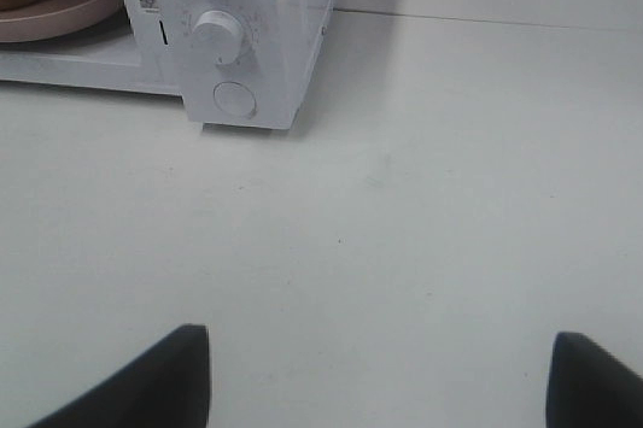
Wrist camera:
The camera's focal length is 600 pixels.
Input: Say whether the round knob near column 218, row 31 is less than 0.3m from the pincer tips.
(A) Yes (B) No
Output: B
